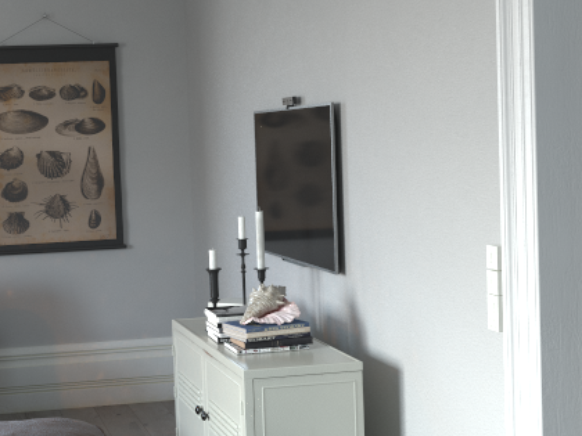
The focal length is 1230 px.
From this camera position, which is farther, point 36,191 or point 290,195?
point 36,191

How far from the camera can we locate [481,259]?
10.9 feet

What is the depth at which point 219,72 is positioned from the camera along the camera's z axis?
6084 millimetres

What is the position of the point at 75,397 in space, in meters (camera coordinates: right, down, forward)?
(-1.19, 1.00, 6.74)

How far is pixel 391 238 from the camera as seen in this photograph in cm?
394

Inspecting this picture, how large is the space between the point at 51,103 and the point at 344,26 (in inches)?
109

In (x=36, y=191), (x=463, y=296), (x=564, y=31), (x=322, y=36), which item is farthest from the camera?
(x=36, y=191)

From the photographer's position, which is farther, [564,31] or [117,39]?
[117,39]

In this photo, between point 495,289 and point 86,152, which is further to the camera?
point 86,152

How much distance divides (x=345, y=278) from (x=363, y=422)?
2.25 ft

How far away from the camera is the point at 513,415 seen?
3101mm

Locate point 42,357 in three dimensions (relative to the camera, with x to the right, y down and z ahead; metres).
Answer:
(-1.37, 0.77, 6.69)

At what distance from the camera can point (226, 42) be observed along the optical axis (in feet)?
19.4

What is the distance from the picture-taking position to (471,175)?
335 centimetres

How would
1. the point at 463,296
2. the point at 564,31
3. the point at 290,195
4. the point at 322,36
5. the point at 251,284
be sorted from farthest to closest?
the point at 251,284 → the point at 290,195 → the point at 322,36 → the point at 463,296 → the point at 564,31

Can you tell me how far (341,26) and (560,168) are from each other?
149cm

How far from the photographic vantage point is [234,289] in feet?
19.7

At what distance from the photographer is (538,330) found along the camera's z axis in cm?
300

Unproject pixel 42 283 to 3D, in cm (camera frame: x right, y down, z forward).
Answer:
(-137, 36, 669)

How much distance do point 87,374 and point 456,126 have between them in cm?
385

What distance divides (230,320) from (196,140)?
8.57 feet

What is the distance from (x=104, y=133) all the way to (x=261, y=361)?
3.11m

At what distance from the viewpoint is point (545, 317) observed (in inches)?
118
